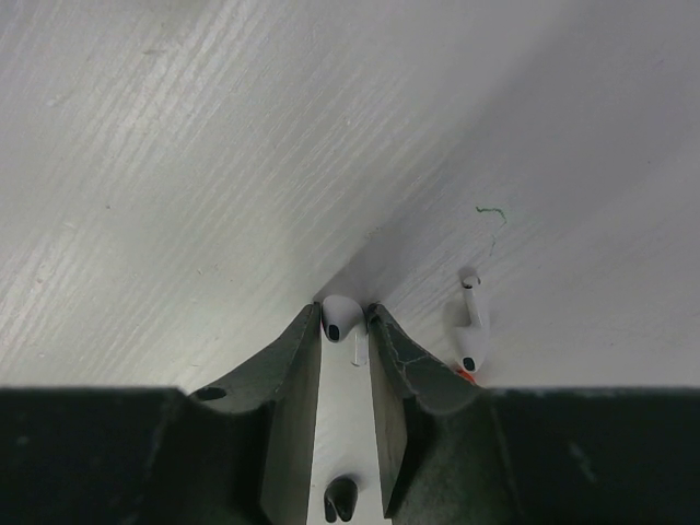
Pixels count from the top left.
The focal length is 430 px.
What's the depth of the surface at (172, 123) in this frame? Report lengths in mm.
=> 120 millimetres
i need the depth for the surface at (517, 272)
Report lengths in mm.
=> 141 millimetres
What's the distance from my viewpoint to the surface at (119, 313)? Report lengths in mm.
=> 153 millimetres
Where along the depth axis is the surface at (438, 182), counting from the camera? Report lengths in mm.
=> 127 millimetres
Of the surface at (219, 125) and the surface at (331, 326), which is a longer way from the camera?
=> the surface at (331, 326)
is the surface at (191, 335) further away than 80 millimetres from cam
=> yes
